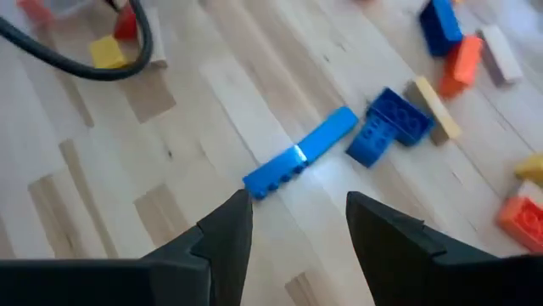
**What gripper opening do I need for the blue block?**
To fit around the blue block, the fingers should spread 3 centimeters.

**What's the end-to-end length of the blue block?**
The span of the blue block along its longest direction is 5 centimeters.

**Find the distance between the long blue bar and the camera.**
The distance between the lens and the long blue bar is 28 centimeters.

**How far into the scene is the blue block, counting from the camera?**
The blue block lies at roughly 29 centimeters from the camera.

